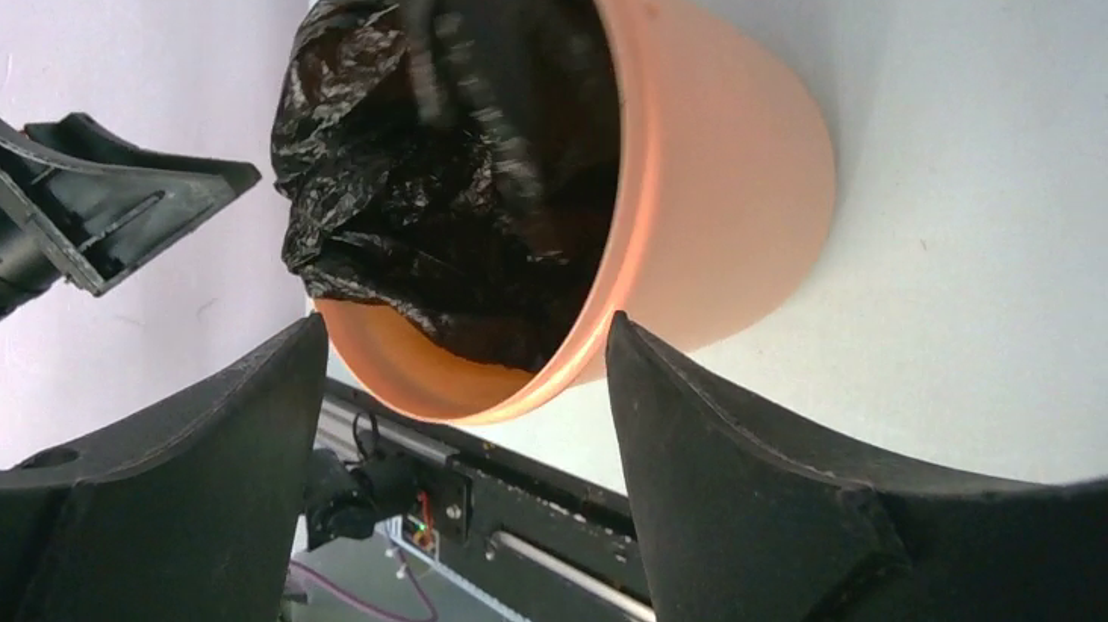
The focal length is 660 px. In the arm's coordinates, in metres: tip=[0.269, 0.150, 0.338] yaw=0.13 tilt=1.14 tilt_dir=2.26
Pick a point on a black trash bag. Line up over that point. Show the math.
Black trash bag: at (445, 144)
Spot straight below the gripper: (908, 287)
Gap right in the image: about -0.166 m
Gap up in the image: about 0.080 m
Image right, in the arm's axes = (cos(yaw), sin(yaw)) = (cos(0.13), sin(0.13)) = (0.992, 0.130)
Image up, in the arm's axes = (-sin(yaw), cos(yaw)) = (-0.130, 0.992)
Move = gap right * image right + gap up * image up = -0.166 * (0.992, 0.130) + 0.080 * (-0.130, 0.992) = (-0.175, 0.058) m
Target = tip + move = (0.269, 0.150) + (-0.175, 0.058) = (0.094, 0.208) m
Distance to move = sqrt((-0.175)^2 + 0.058^2) = 0.184 m
Lined up already (within 0.02 m)? 0.184 >= 0.02, so no
